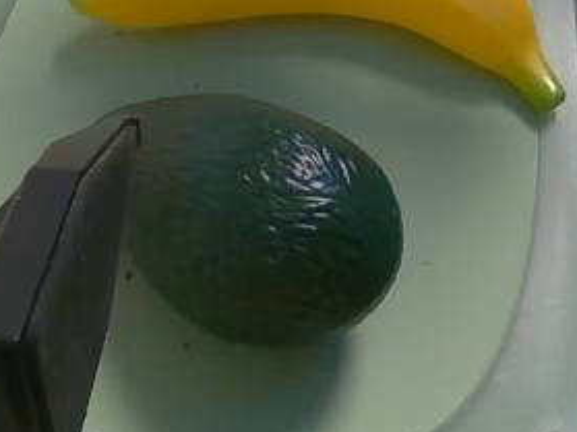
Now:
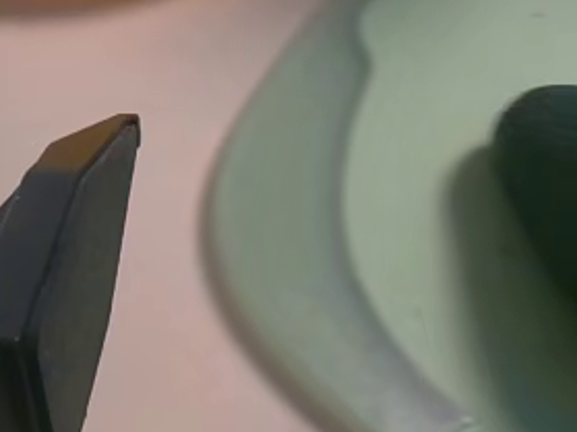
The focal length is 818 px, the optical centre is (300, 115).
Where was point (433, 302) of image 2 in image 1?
hidden
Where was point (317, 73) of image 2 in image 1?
out of view
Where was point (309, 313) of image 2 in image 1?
out of view
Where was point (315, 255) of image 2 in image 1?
out of view
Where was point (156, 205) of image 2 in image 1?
out of view
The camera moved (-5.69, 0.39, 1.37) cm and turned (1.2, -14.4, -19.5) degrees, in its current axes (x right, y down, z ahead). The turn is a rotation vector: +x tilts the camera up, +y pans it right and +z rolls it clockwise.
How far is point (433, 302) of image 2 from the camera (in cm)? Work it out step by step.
Same point in image 1: hidden, so can't triangulate
Estimated depth ≈ 19.9 cm
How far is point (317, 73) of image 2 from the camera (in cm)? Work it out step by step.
Same point in image 1: out of view, so can't triangulate
Estimated depth ≈ 24.1 cm
